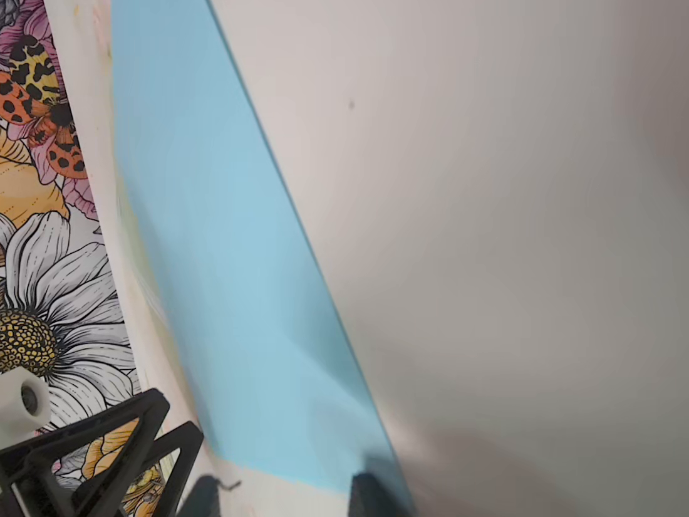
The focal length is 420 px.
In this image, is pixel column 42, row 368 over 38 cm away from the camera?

Yes

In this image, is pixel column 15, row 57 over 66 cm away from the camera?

No

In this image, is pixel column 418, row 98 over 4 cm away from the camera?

Yes

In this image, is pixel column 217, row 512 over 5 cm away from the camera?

Yes

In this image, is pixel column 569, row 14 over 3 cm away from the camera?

Yes

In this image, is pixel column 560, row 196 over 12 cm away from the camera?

No

